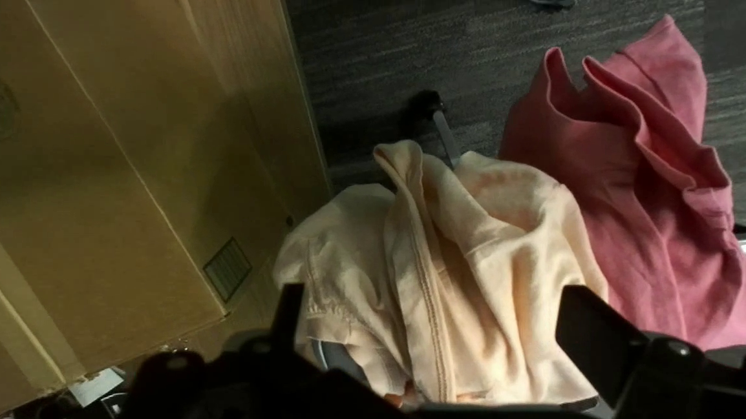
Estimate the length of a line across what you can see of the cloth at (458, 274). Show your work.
True size ~ 20.0 cm
Opposite edges: (278, 255), (605, 291)
Apparent size = sqrt((605 - 278)**2 + (291 - 255)**2) = 329 px
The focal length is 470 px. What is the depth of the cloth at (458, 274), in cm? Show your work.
Depth = focal length * true size / apparent size = 470 * 20.0 / 329 = 28.6 cm
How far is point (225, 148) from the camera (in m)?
0.531
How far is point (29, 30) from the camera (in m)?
0.333
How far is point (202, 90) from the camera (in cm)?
54.0
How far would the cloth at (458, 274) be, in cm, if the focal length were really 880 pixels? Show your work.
Depth = focal length * true size / apparent size = 880 * 20.0 / 329 = 53.5 cm
